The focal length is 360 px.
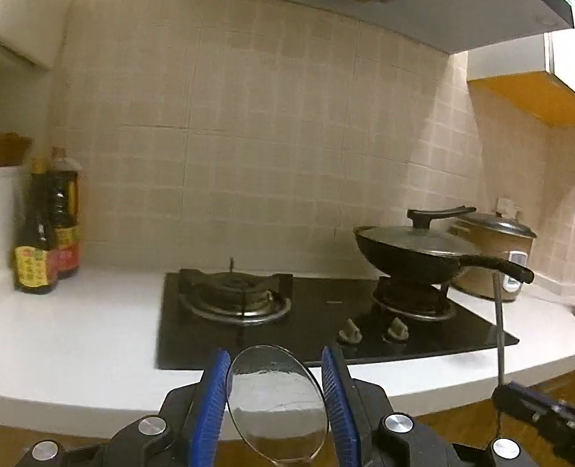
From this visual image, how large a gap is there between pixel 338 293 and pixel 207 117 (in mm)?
554

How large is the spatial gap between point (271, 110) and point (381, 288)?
0.536m

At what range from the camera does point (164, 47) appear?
32.07 inches

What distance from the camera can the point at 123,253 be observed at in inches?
34.88

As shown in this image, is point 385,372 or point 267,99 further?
point 267,99

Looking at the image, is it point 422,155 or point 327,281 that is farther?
point 422,155

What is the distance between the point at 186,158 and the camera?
89.0 centimetres

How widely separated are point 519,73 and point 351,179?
2.109 ft

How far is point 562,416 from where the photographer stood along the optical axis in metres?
0.140

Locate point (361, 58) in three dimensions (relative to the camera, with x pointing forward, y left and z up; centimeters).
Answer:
(96.5, -21.9, 52.0)

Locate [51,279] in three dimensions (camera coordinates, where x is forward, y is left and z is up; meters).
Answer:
(0.621, 0.484, -0.083)

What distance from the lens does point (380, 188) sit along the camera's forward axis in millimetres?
1058

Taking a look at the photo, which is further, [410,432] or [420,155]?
[420,155]

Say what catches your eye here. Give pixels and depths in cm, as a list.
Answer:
- shiny metal spoon (278, 408): 10.8 cm

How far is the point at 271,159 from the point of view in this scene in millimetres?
953

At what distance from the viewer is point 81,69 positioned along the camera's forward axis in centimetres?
76.2

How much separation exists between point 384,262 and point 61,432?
0.692 m

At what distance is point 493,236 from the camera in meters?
0.942
